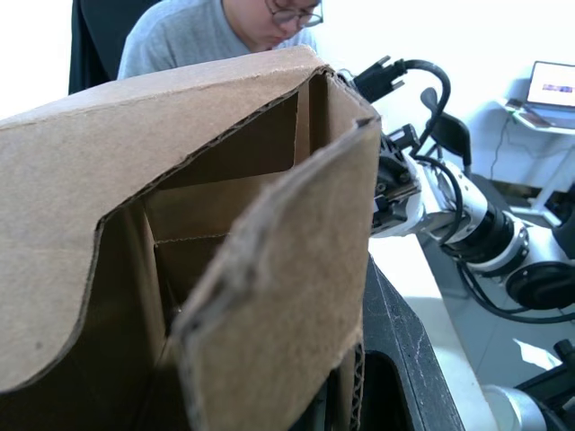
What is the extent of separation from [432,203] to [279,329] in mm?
266

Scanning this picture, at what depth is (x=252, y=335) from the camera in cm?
6.9

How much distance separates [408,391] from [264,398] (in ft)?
0.09

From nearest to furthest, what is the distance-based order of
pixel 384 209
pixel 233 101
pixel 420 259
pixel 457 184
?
pixel 233 101 < pixel 384 209 < pixel 457 184 < pixel 420 259

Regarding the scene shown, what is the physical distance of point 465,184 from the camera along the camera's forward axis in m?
0.33

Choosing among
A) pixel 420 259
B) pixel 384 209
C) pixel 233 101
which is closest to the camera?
pixel 233 101

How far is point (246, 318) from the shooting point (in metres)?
0.07

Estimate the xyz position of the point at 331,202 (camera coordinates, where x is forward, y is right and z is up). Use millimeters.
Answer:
(75, 9, 3)

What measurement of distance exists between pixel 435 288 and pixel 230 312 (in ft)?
1.38

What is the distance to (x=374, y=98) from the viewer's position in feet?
0.80

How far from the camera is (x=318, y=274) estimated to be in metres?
0.08

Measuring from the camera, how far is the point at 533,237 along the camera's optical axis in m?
0.35

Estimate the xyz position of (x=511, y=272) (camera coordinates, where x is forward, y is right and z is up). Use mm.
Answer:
(352, 225, -58)

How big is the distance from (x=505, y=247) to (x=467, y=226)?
0.160ft

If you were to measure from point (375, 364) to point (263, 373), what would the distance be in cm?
2.4

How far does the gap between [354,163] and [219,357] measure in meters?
0.05

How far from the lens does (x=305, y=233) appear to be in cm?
7.3

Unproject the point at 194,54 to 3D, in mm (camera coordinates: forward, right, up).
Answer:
(752, -201, 344)

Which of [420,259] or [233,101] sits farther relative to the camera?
[420,259]

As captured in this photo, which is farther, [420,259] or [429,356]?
[420,259]

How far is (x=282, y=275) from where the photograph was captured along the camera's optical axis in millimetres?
71

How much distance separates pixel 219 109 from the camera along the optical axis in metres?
0.06

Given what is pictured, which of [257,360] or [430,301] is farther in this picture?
[430,301]
